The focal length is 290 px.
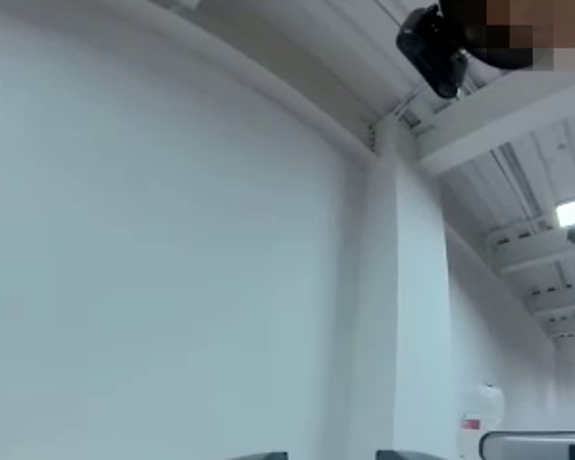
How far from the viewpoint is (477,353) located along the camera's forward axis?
1.945 m

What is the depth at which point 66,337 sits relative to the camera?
0.678 meters

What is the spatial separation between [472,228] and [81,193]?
2.951 metres

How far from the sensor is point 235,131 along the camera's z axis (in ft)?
4.267

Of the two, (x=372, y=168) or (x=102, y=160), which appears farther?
(x=372, y=168)

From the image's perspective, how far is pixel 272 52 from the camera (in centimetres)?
147.9

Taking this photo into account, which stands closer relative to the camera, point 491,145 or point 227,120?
point 227,120

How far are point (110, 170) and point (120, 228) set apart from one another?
0.667 feet

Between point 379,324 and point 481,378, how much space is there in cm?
155.9

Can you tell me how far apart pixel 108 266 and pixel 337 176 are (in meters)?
1.204

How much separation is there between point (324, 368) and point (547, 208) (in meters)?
2.608

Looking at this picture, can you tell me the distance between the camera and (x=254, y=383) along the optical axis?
0.922m

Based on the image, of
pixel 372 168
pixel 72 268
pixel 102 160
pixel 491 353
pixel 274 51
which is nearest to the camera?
pixel 72 268

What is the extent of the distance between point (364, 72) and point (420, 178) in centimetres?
74.5

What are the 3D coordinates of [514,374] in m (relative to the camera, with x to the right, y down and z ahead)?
(2.511, 1.459, 2.328)

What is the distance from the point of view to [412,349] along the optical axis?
113.5 cm

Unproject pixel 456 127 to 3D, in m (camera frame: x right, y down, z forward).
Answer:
(1.022, -0.695, 1.684)

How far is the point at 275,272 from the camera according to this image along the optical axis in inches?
45.87

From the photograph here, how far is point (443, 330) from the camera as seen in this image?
1.337m

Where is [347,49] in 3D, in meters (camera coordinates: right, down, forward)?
(0.312, -1.081, 1.663)

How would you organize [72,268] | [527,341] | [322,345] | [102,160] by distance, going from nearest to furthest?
[72,268] → [102,160] → [322,345] → [527,341]

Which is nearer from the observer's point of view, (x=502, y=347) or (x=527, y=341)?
(x=502, y=347)

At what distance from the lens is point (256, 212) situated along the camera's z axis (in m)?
1.217
